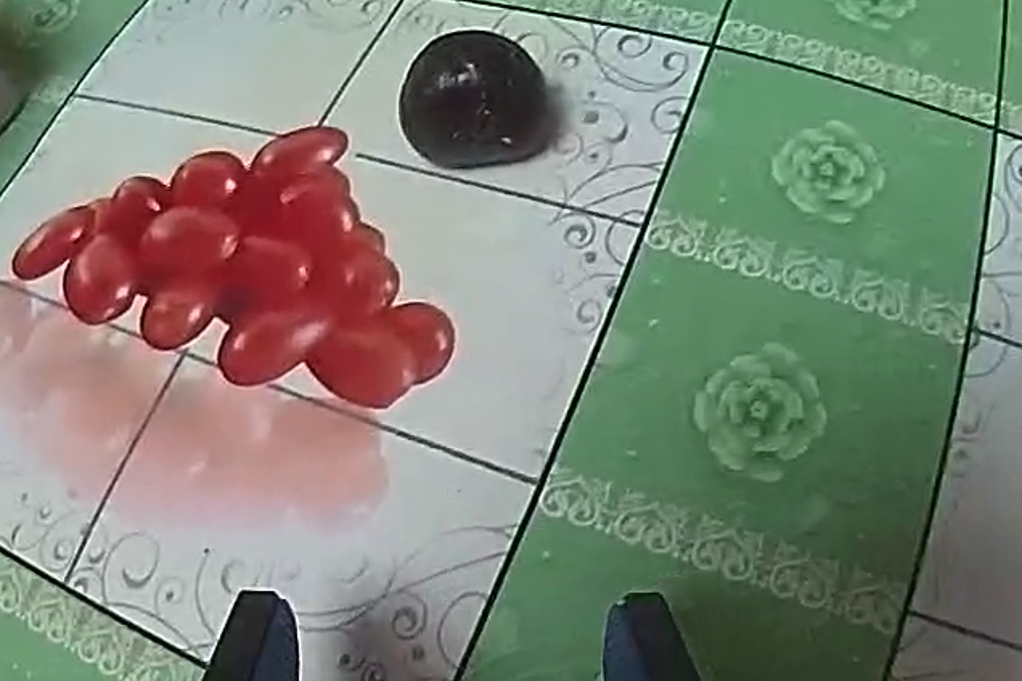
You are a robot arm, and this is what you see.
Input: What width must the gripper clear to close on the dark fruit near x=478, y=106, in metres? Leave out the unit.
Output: 0.026
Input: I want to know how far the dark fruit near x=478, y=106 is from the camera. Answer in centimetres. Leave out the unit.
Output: 16.5
